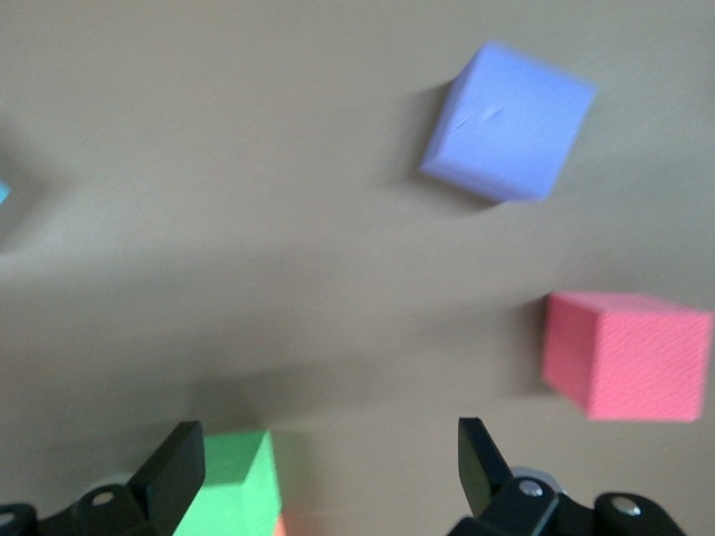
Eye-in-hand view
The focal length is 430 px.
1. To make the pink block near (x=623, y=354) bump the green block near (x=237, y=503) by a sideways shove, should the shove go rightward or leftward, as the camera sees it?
Leftward.
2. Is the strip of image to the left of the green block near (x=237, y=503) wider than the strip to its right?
No.
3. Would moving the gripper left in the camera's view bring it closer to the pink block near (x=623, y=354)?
No.
